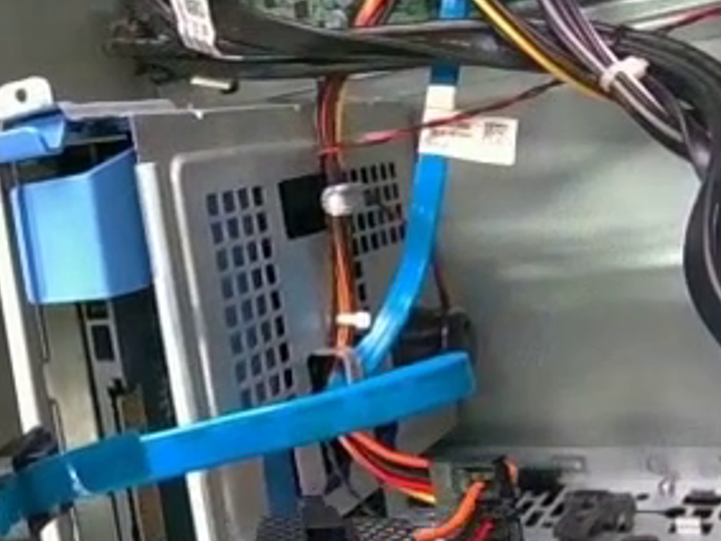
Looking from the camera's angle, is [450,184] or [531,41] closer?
[531,41]

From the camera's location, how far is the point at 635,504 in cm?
30.8

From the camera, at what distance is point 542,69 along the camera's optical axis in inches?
9.89

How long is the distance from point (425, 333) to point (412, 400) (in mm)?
108

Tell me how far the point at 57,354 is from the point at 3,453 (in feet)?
0.20

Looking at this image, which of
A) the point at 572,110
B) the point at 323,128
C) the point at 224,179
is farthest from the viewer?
the point at 572,110

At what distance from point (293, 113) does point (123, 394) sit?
9.3 cm

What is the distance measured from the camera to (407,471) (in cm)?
25.7

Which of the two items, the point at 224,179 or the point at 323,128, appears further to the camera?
the point at 323,128

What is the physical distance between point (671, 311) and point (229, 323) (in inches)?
5.87

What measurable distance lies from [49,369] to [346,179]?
97 mm

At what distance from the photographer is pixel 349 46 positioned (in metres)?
0.26

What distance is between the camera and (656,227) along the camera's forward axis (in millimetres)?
314

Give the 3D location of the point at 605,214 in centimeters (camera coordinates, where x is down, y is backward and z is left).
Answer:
(-1.8, -32.0, -7.5)

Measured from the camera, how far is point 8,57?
0.30m

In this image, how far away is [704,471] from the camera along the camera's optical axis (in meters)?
0.32

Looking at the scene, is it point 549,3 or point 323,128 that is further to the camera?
point 323,128

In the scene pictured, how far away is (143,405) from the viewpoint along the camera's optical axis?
21.9 cm

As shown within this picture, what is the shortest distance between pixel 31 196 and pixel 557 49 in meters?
0.13

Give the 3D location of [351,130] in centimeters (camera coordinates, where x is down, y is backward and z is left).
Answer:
(-4.0, -28.9, 0.3)

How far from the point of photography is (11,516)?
158 mm

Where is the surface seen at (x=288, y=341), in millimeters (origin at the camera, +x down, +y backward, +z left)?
(17, -255, 19)

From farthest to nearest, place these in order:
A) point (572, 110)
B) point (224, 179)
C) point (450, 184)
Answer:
point (450, 184) > point (572, 110) > point (224, 179)
